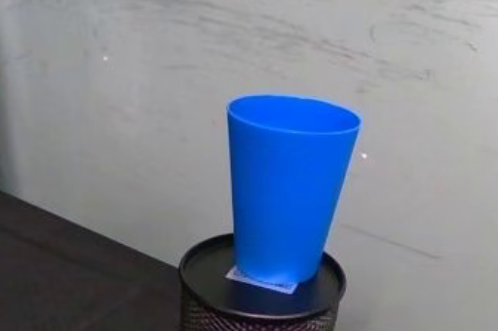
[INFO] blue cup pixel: (288, 186)
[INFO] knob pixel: not found
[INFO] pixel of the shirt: shirt not found
